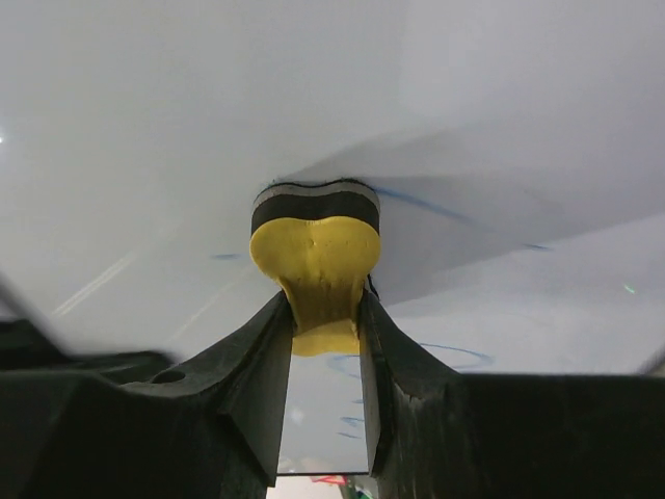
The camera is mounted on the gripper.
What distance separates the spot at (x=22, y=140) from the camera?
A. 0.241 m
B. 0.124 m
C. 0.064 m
B. 0.124 m
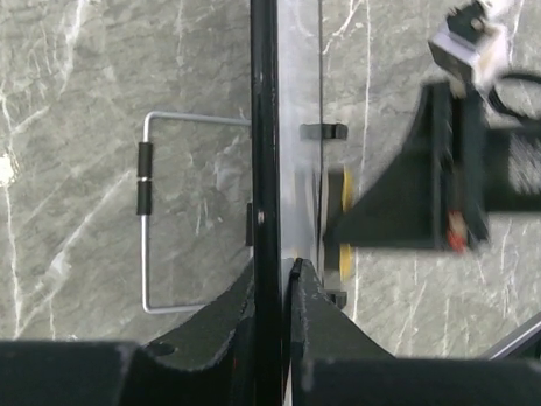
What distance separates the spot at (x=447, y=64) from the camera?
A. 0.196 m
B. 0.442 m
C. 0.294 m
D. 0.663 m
C. 0.294 m
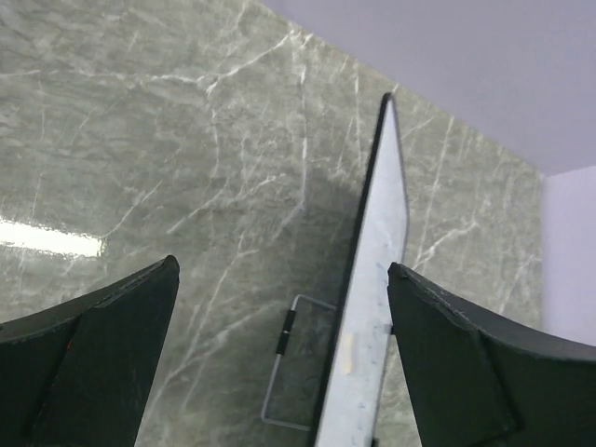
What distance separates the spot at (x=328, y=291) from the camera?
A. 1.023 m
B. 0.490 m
B. 0.490 m
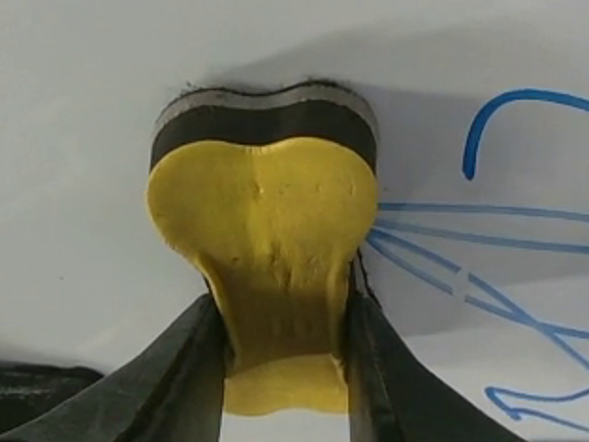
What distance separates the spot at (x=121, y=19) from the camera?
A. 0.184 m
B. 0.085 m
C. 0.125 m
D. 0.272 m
C. 0.125 m
